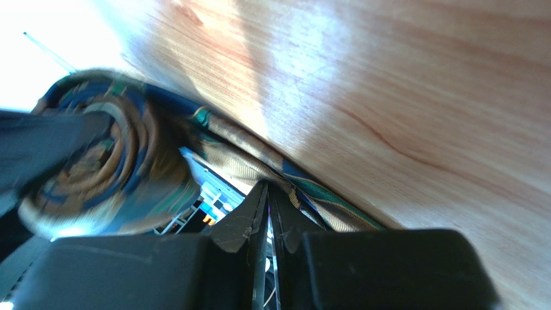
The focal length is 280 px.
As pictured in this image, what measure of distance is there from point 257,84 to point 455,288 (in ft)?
0.203

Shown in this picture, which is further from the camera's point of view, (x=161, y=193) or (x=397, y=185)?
(x=161, y=193)

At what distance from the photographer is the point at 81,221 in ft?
0.392

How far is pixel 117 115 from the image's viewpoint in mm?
128

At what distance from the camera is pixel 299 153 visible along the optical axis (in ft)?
0.320

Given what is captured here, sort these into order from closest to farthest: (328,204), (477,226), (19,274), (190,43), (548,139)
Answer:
(548,139) → (477,226) → (190,43) → (328,204) → (19,274)

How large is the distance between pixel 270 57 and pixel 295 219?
0.052 m

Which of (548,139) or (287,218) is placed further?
(287,218)

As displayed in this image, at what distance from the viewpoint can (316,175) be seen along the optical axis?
10.6 cm

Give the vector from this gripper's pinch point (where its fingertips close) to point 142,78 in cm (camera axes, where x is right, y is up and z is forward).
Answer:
(-7.8, 6.3, 1.8)

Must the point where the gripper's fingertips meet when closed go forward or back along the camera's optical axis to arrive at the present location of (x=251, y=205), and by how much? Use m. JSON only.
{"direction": "back", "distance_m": 0.046}

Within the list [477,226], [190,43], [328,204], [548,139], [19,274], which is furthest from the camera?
[19,274]

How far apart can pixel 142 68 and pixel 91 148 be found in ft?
0.168

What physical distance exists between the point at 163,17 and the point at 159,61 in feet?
0.141

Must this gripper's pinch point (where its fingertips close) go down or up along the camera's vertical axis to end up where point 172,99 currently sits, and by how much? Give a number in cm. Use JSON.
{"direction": "up", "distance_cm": 4.3}

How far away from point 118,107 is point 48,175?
0.041 meters

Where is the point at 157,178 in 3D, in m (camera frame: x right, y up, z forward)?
(-0.055, -0.012, 0.133)

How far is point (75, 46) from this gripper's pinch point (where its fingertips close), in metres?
0.244

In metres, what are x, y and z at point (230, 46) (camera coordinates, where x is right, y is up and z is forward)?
(-0.010, 0.027, 0.069)

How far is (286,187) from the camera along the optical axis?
12.2 centimetres

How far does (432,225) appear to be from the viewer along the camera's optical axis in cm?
7.5

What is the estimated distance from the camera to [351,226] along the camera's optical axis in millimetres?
108

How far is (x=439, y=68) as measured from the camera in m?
0.037

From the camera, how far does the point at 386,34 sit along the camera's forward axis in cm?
3.8

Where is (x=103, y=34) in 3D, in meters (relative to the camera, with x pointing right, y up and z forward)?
(-0.090, 0.064, 0.147)

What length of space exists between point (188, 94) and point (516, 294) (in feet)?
0.451
